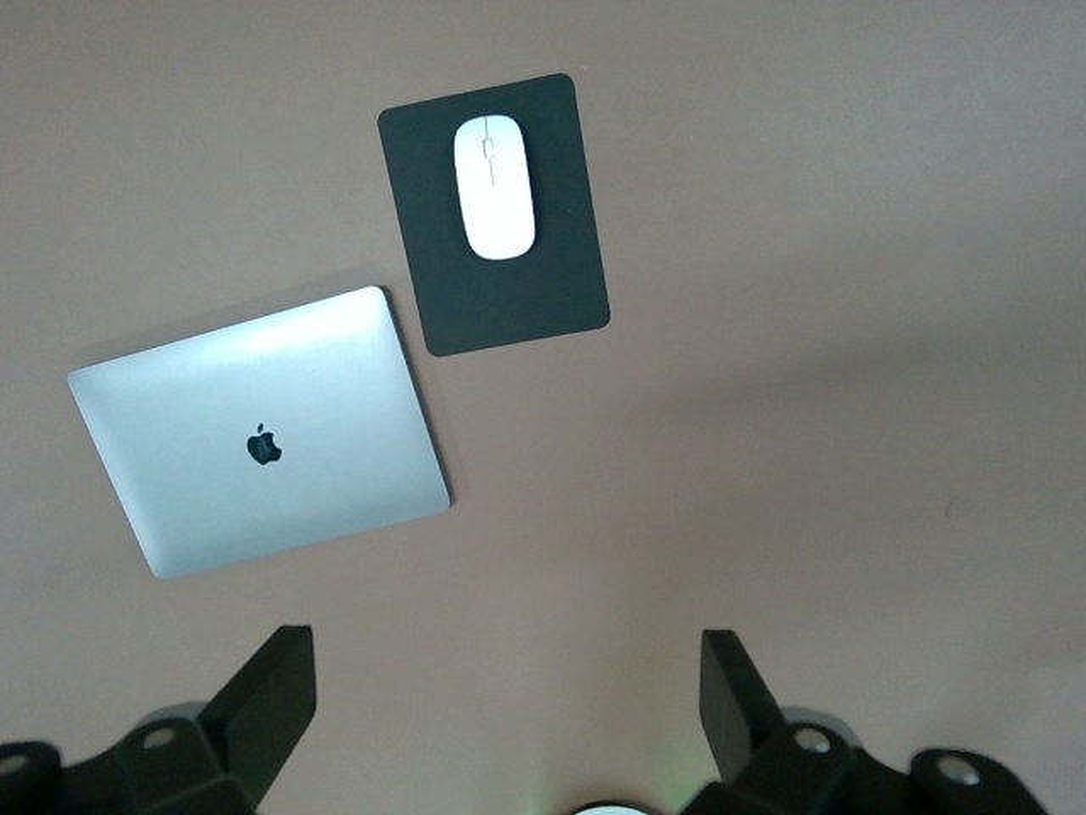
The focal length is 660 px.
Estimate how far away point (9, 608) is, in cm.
65.5
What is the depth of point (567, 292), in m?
0.573
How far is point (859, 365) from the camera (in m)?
0.583
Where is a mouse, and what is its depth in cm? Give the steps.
Pixel: (487, 145)
Opposite edges: (483, 115), (504, 258)
Size in the image = √((504 − 483)² + (258 − 115)²) = 145 px
Real size ≈ 11.4 cm
Depth = focal length × real size / size in the image = 660 × 11.4 / 145 = 51.9 cm
